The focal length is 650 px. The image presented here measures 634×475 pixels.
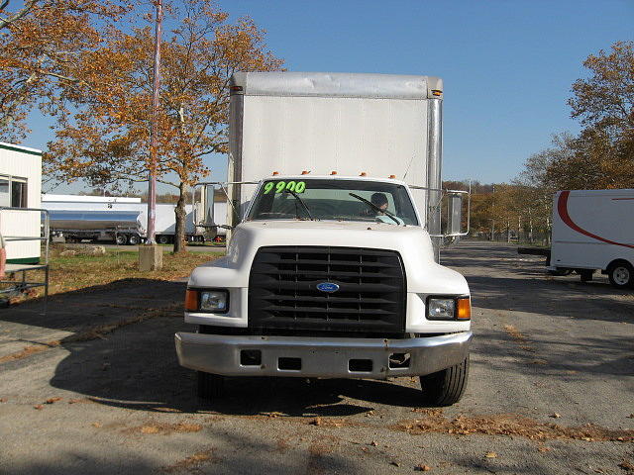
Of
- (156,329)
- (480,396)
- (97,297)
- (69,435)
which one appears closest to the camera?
(69,435)

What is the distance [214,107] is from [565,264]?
1630 cm

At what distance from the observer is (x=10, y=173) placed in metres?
15.2

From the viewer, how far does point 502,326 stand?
1066cm

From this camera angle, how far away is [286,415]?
5.22m

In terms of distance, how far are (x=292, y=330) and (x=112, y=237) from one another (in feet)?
173

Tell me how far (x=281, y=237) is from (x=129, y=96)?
1438cm

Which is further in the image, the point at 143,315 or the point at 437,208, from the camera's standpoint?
the point at 143,315

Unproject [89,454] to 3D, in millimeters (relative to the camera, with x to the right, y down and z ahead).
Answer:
(-1473, 1409, 4203)

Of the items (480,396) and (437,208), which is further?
(437,208)

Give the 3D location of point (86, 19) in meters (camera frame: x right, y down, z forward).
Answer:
(-5.92, -5.61, 16.67)

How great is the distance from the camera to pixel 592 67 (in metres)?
35.1

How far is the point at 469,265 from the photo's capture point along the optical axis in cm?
2900

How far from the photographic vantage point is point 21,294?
11.9 meters

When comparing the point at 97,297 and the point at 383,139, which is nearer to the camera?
the point at 383,139

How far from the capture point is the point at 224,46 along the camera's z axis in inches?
1133

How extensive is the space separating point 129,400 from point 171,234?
53.3 m

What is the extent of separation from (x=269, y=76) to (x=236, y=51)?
2170 cm

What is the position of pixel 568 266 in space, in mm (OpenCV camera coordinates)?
(8057, 938, 20812)

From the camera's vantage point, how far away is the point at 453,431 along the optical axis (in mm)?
4863

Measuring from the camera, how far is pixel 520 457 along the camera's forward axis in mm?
4332

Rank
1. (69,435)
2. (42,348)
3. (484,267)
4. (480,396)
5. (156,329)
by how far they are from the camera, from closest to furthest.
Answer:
1. (69,435)
2. (480,396)
3. (42,348)
4. (156,329)
5. (484,267)

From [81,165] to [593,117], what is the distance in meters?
26.6
